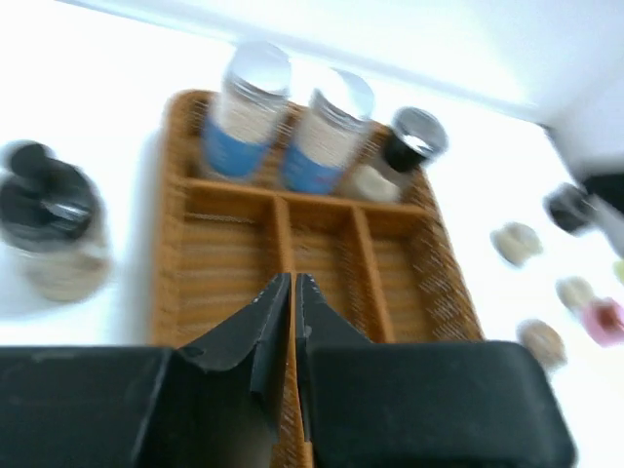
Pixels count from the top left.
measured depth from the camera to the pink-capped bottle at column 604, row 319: 38.3 cm
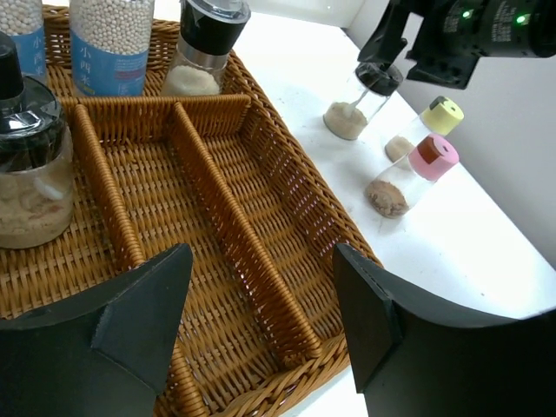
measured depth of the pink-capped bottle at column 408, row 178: 41.3 cm
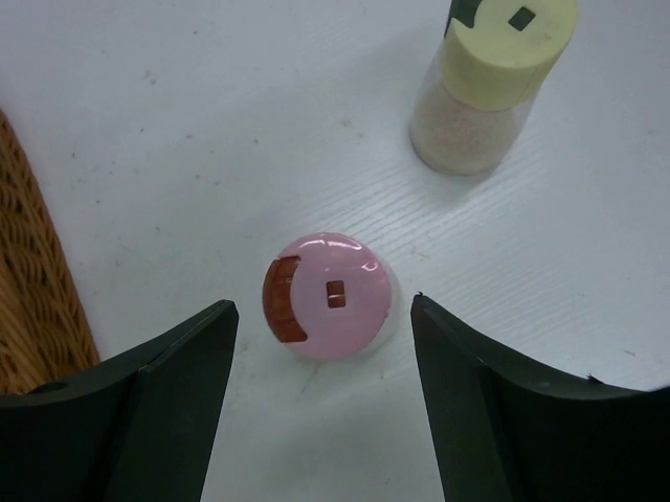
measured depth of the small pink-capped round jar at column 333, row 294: 15.0 cm
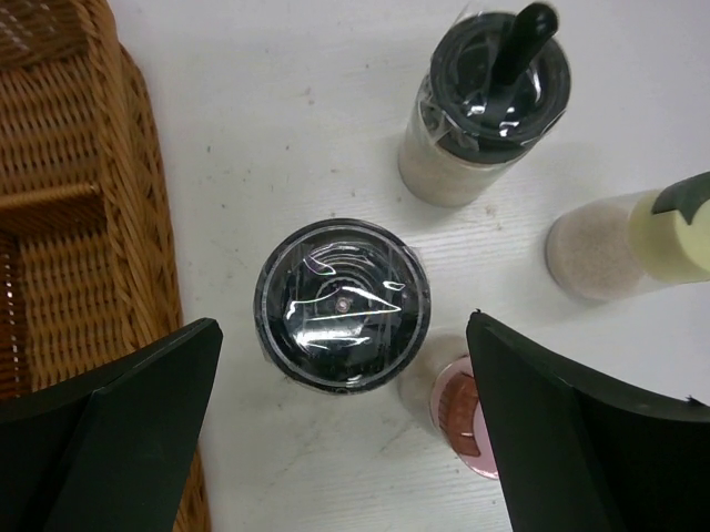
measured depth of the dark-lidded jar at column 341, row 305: 15.6 cm
